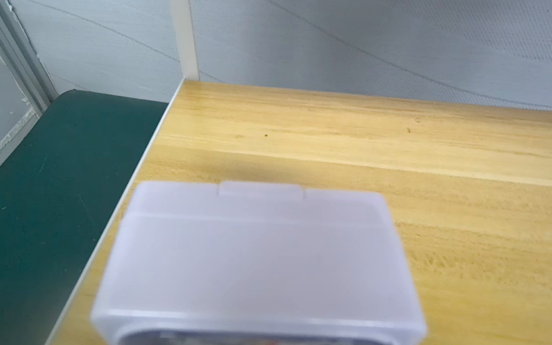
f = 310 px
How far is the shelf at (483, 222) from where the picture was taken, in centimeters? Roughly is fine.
14 cm
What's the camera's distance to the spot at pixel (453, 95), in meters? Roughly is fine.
0.40 m
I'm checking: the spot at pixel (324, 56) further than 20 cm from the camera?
yes
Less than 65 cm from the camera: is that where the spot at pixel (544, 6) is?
yes
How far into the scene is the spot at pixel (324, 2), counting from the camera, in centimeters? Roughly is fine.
34 cm
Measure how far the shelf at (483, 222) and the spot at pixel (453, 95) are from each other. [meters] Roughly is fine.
0.31 m
